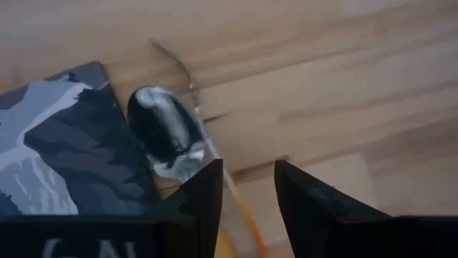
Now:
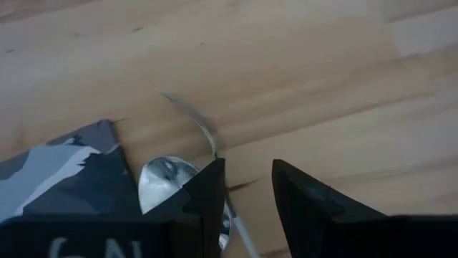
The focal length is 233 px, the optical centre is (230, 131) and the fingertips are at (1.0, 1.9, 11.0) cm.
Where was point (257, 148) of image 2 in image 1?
[227, 89]
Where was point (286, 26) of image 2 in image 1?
out of view
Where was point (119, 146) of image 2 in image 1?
[108, 84]
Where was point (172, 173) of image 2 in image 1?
[155, 100]
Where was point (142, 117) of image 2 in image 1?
[129, 61]
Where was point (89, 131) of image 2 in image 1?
[83, 70]
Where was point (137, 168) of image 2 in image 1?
[125, 101]
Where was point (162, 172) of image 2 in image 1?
[147, 99]
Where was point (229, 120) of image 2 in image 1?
[204, 66]
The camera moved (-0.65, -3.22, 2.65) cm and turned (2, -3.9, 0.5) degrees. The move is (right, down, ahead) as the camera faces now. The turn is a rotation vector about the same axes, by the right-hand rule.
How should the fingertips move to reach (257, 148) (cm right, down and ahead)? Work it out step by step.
Same point in image 1: (227, 89)
Lens distortion: small
Without the rotation = (227, 89) rotated by (-2, 3.9, -0.5) degrees = (243, 97)
Parallax in y = 97 - 148 = -51 px
Pixels from centre = 97 - 131 = -34 px
Depth = (focal length * move down - pixels from centre * move ahead) / parallax = (233 * (-3.22) - (-34) * 2.65) / (-51) = (-750.26 - (-90.1)) / (-51) = -660.16 / (-51) = 12.9 cm
Right of the camera = (x - centre x) * depth / focal length = (257 - 230) * 12.9 / 233 = 1.5 cm
Down from the camera = (y - centre y) * depth / focal length = (148 - 131) * 12.9 / 233 = 0.9 cm
Offset = (right, down, depth) - fingertips = (1.5, 0.9, 12.9) - (1.0, 1.9, 11.0) = (0.5, -1.0, 1.9) cm
Is that point where the fingertips would close? no
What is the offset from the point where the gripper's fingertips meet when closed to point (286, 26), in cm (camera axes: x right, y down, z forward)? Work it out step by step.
Same point in image 1: out of view, so can't triangulate
Depth by eye ~ 13.5 cm
Right of the camera = (x - centre x) * depth / focal length = (286 - 230) * 13.5 / 233 = 3.2 cm
Down from the camera = (y - centre y) * depth / focal length = (26 - 131) * 13.5 / 233 = -6.1 cm
Offset = (right, down, depth) - fingertips = (3.2, -6.1, 13.5) - (1.0, 1.9, 11.0) = (2.2, -8.0, 2.5) cm
Is that point where the fingertips would close? no
